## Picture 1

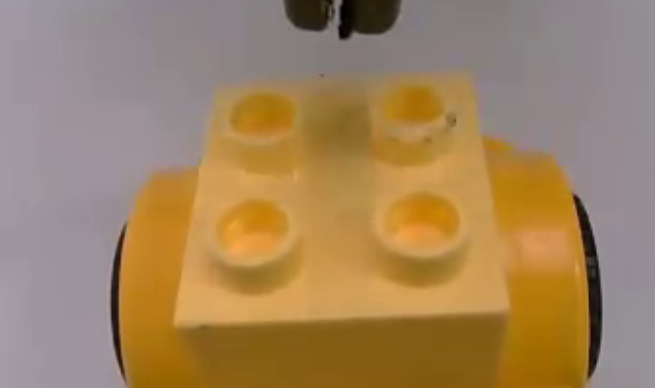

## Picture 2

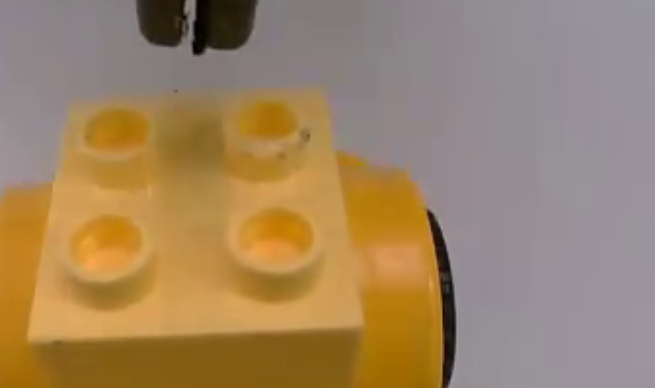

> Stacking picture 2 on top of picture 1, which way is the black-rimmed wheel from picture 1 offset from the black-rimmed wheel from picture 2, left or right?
Right.
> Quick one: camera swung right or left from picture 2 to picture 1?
Left.
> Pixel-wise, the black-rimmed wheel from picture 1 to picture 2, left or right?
Left.
